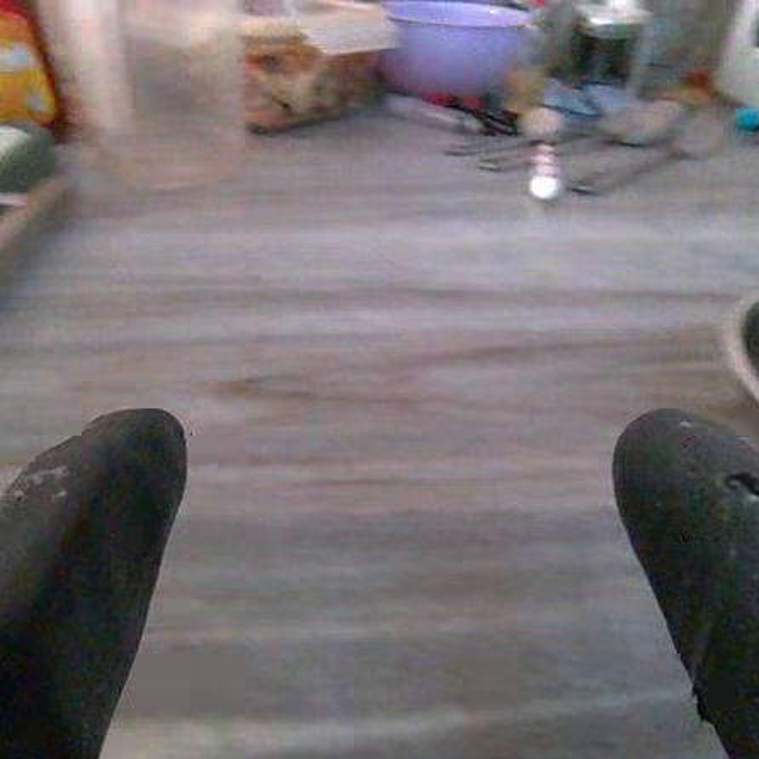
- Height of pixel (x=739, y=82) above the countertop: 2.3cm
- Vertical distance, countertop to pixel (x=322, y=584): 0.0cm
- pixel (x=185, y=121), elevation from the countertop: 3.2cm
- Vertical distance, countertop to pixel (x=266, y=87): 2.9cm
